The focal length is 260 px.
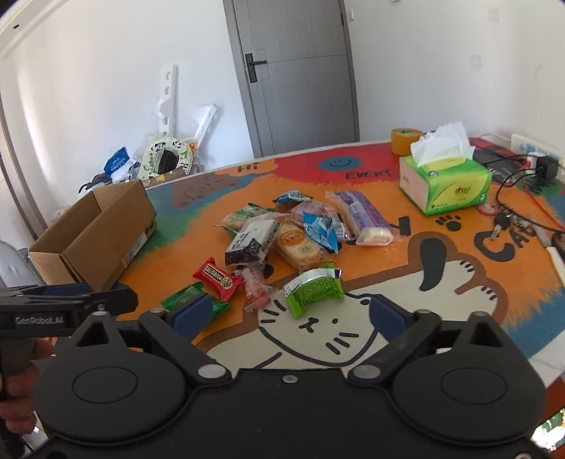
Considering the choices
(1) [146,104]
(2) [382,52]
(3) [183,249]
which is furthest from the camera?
(1) [146,104]

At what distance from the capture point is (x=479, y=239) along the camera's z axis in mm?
289

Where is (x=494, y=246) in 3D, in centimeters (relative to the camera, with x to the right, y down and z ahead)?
(27.1, 1.7, 27.3)

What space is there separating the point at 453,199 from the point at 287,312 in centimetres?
28.3

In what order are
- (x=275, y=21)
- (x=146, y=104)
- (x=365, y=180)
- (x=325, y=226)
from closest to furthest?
1. (x=325, y=226)
2. (x=365, y=180)
3. (x=275, y=21)
4. (x=146, y=104)

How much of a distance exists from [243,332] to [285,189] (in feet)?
0.990

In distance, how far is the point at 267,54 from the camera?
1580 millimetres

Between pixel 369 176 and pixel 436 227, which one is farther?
pixel 369 176

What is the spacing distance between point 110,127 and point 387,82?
207.6cm

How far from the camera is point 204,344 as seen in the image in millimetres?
236

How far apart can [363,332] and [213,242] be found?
0.250 m

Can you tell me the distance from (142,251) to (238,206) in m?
0.185

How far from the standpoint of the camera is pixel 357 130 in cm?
197.2

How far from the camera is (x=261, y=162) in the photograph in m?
0.625

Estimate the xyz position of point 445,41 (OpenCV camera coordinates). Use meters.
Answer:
(0.578, -0.715, 0.657)

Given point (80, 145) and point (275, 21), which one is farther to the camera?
point (80, 145)

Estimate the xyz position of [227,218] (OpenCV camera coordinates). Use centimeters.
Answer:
(-9.3, -2.3, 38.7)

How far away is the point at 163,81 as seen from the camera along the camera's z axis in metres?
1.544

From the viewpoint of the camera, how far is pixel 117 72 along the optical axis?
56.53 inches

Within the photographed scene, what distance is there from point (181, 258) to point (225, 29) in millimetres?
1854

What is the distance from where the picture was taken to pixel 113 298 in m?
0.154

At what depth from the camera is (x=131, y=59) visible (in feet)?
4.631

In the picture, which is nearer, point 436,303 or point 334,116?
point 436,303
